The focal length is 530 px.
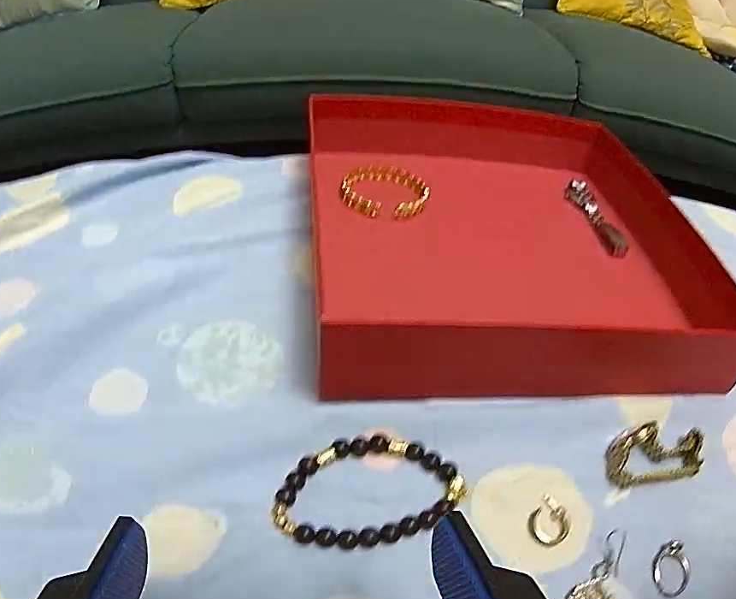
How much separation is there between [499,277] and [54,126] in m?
0.85

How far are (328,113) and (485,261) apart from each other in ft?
0.53

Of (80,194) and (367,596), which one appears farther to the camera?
(80,194)

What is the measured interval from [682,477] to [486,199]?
0.23 metres

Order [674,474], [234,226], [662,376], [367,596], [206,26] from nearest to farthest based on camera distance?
[367,596]
[674,474]
[662,376]
[234,226]
[206,26]

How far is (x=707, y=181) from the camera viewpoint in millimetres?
984

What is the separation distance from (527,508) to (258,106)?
80.2cm

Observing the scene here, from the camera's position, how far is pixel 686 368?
0.769 feet

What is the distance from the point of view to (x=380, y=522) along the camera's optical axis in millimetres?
190

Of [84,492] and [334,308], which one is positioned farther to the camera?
[334,308]

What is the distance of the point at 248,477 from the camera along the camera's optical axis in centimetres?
19.9

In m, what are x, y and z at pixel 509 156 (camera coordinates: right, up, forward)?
(0.116, 0.119, 0.413)

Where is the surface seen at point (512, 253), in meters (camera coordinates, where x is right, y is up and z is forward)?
(0.091, 0.031, 0.326)

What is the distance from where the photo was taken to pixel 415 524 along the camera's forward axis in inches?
7.33

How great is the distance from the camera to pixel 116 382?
229 mm

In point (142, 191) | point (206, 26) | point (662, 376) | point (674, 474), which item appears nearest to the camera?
point (674, 474)

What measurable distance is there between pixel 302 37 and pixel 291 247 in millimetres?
656

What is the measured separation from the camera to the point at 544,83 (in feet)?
2.80

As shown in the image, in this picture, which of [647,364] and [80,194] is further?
[80,194]

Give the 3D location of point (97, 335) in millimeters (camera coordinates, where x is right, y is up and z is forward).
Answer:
(-138, -15, 246)

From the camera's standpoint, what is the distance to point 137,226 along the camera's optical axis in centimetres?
32.2

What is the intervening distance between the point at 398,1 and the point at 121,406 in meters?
0.98

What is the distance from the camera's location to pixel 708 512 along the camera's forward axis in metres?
0.20
